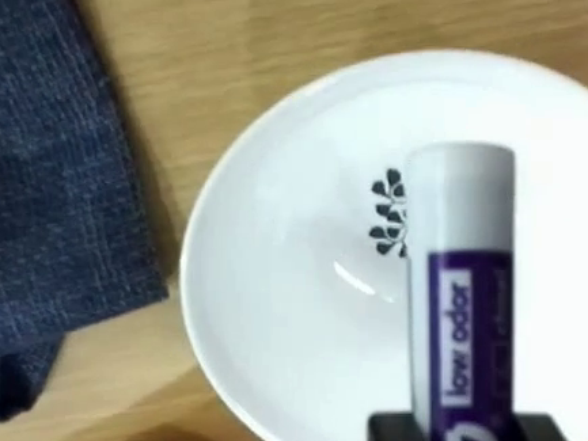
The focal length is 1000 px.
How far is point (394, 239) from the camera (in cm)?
34.9
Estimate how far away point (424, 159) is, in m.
0.164
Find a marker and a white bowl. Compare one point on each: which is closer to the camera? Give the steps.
Marker: pixel (461, 175), depth ≈ 16.1 cm
White bowl: pixel (291, 267), depth ≈ 34.6 cm
Depths: 16.1 < 34.6
Answer: marker
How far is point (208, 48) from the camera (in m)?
0.324
